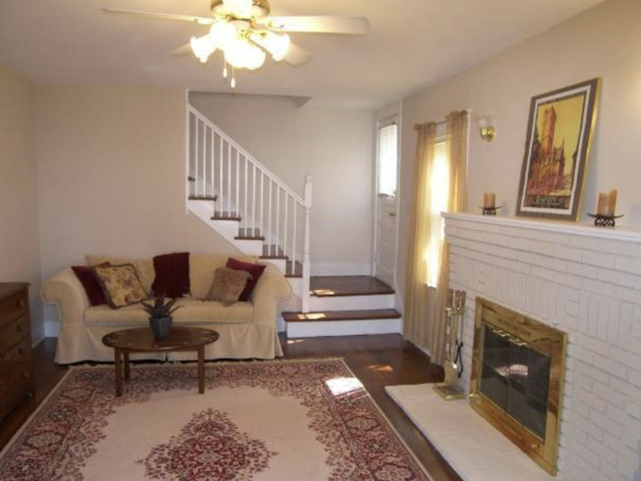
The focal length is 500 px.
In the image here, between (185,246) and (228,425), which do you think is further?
(185,246)

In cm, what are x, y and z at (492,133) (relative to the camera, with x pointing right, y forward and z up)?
(131, 380, 81)

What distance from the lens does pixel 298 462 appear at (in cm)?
291

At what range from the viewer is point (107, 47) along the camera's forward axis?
3729 millimetres

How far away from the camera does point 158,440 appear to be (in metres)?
3.13

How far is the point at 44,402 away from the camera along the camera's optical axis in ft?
11.9

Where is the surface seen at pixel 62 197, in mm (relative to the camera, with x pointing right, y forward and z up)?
(-2697, 5198, 449)

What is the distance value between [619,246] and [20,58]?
14.8ft

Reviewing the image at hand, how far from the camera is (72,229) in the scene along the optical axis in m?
5.24

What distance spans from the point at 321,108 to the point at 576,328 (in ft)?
16.1

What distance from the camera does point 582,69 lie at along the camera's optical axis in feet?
9.55

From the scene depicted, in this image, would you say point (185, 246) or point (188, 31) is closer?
point (188, 31)

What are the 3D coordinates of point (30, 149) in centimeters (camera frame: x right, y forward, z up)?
(-289, 497, 91)

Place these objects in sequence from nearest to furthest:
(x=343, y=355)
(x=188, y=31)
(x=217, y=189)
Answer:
(x=188, y=31), (x=343, y=355), (x=217, y=189)

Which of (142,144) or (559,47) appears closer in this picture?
(559,47)

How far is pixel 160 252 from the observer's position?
17.7 feet

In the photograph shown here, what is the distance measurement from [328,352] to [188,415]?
1710mm

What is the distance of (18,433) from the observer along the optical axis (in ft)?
10.4

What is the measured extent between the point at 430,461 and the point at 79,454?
2089mm

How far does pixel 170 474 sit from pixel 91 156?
143 inches

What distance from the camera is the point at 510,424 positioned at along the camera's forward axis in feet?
10.3

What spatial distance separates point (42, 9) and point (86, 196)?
2607 millimetres

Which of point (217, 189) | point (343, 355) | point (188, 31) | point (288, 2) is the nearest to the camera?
point (288, 2)
